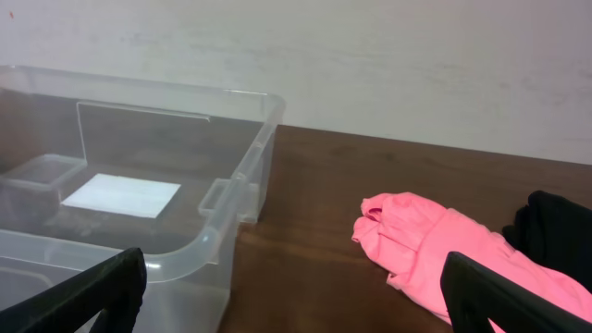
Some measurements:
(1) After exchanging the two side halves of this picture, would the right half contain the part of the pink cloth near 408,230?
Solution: No
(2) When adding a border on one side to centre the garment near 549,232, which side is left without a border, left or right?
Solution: Left
